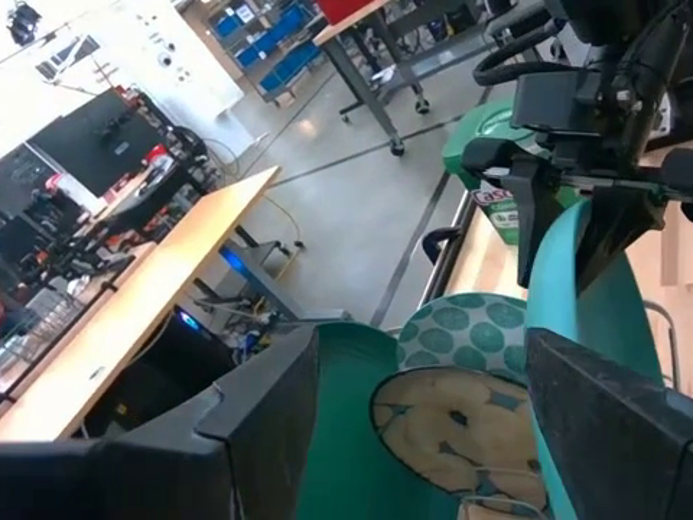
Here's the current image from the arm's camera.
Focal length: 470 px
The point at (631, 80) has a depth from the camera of 27.9 cm.
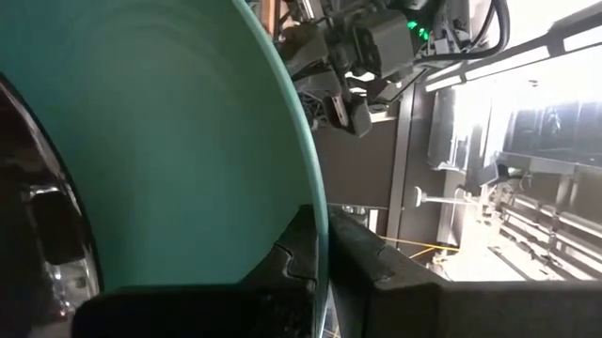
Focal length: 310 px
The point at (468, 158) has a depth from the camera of 330.3 cm.
